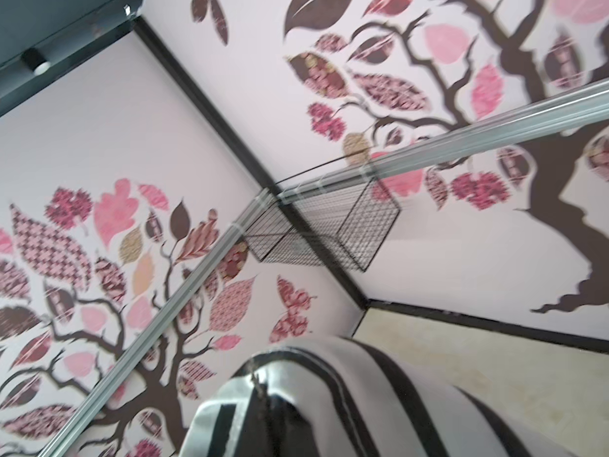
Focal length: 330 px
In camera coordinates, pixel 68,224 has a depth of 637mm.
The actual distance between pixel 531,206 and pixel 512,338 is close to 283mm.
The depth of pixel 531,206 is 543mm.
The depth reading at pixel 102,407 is 663mm.
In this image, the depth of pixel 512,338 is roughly 697mm.
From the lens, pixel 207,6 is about 595mm away.
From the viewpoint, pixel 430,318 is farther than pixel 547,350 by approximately 207mm.
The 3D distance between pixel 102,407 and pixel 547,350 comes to 857mm.
